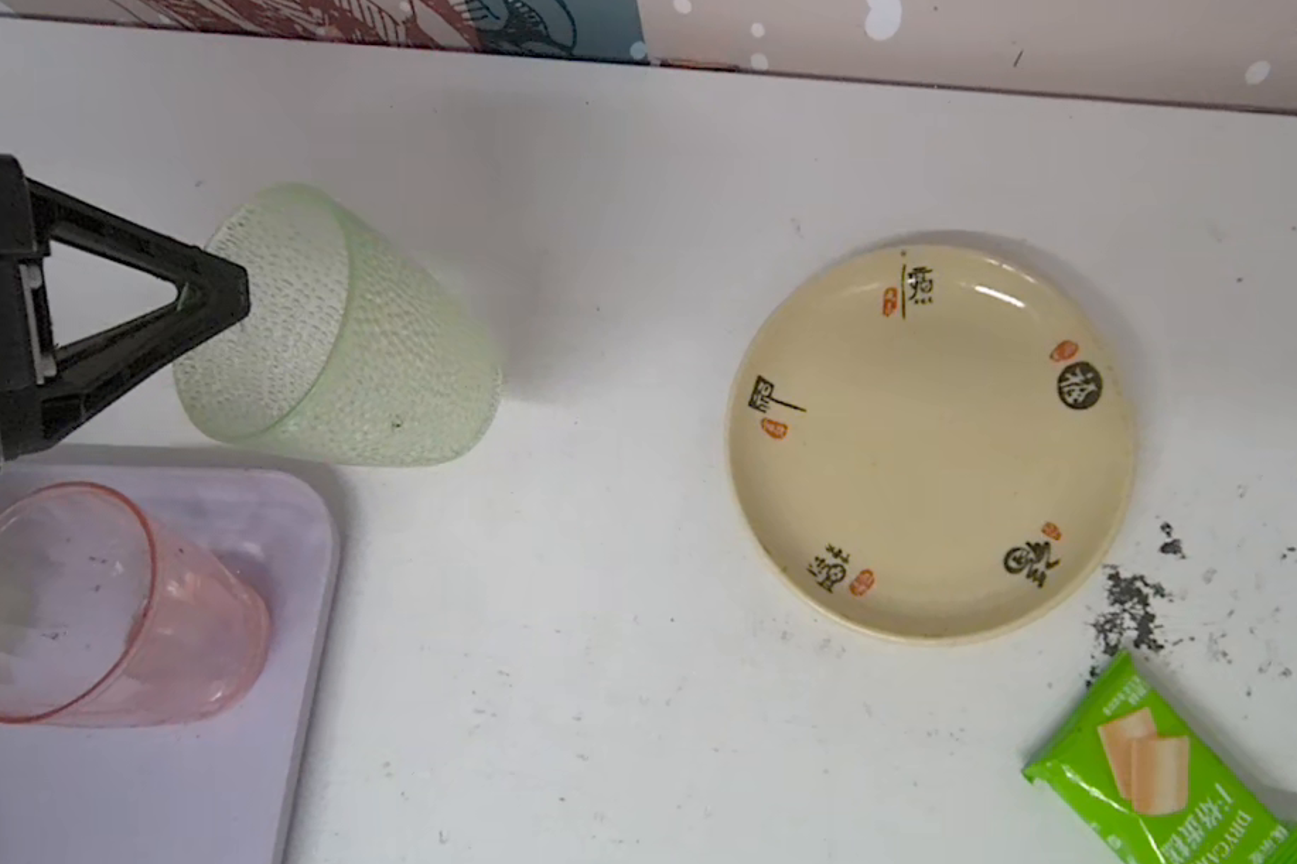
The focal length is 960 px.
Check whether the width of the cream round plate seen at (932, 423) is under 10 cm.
No.
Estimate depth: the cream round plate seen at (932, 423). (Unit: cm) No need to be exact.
37 cm or so.
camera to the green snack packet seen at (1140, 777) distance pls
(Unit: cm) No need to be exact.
I'd say 31 cm.
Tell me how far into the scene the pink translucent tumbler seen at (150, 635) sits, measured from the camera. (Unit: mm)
It's about 297 mm away.
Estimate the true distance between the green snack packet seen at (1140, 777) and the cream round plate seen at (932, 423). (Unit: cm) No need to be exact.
approx 14 cm
